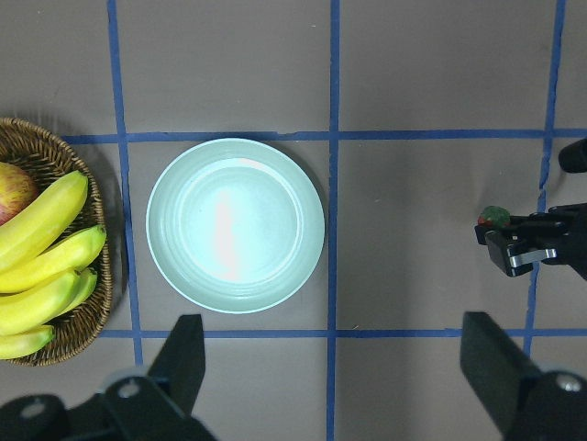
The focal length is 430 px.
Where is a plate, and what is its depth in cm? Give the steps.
Pixel: (235, 215)
Endpoints: (147, 226), (324, 226)
Span in the image = 324 - 147 = 177 px
Physical span: about 19.8 cm
Depth = focal length * physical span / span in the image = 430 * 19.8 / 177 = 48.1 cm
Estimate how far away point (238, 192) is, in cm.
48.8
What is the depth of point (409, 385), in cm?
53.8
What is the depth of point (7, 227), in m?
0.424
